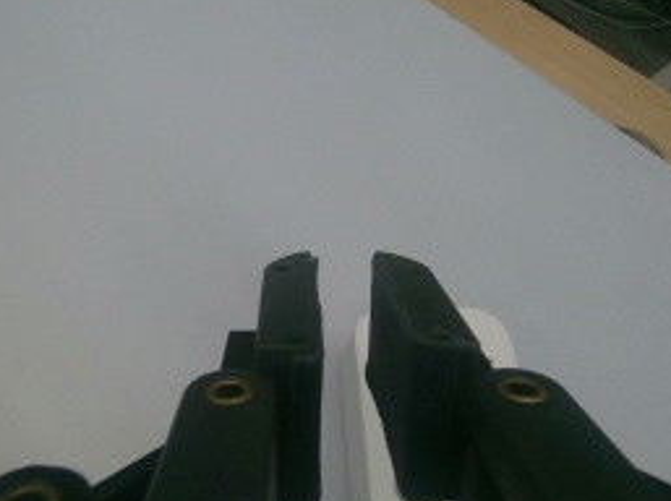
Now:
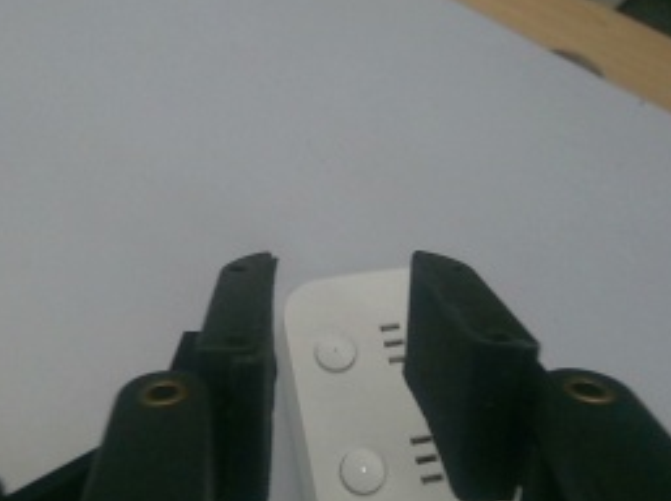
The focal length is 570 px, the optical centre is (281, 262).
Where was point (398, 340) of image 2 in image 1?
hidden
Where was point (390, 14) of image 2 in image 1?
[468, 74]
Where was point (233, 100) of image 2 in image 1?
[318, 132]
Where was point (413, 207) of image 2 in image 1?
[474, 252]
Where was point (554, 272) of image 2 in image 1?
[601, 330]
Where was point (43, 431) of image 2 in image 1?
[118, 405]
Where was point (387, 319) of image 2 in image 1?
hidden
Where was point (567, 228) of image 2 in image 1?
[617, 291]
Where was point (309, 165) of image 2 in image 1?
[382, 200]
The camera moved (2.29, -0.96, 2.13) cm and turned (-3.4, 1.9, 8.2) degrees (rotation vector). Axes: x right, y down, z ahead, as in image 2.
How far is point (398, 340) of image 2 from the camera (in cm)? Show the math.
In image 1: hidden, so can't triangulate
Estimated depth ≈ 19.9 cm
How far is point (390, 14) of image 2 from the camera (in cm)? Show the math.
In image 1: (468, 74)
Lens distortion: small
Corrected for the turn = (468, 74) rotated by (3.4, -1.9, -8.2) degrees = (420, 14)
Disparity in x = 420 - 390 = 30 px
Pixels from centre = 420 - 281 = 139 px
Depth = (focal length · move right - pixels from centre · move ahead) / disparity = (570 · 2.29 - 139 · 2.13) / 30 = (1305.3 - 296.07) / 30 = 1009.23 / 30 = 33.6 cm
